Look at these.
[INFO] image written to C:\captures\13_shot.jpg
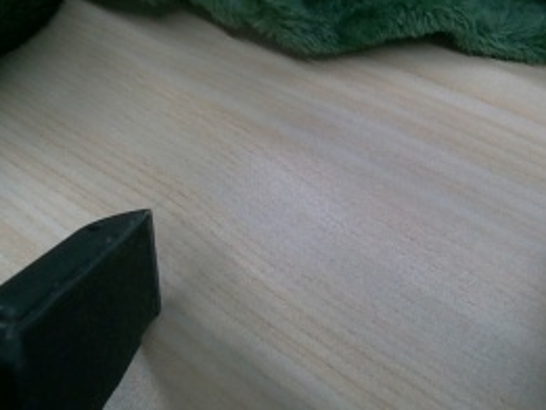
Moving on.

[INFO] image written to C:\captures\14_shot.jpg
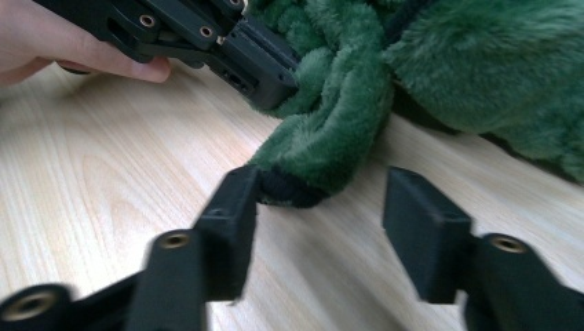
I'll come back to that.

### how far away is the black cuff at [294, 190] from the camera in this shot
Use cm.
11.4 cm

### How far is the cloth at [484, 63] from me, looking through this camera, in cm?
10.7 cm

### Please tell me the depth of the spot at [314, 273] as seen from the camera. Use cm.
11.7 cm

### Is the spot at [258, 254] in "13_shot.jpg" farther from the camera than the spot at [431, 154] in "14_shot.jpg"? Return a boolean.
false

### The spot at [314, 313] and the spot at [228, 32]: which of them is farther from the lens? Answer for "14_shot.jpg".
the spot at [228, 32]

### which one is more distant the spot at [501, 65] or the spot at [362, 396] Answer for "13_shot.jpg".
the spot at [501, 65]

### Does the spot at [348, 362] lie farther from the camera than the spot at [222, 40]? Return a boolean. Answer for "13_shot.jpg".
false

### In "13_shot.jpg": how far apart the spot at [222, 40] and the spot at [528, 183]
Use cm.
9.4 cm

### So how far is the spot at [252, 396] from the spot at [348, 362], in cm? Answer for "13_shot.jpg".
2.0 cm

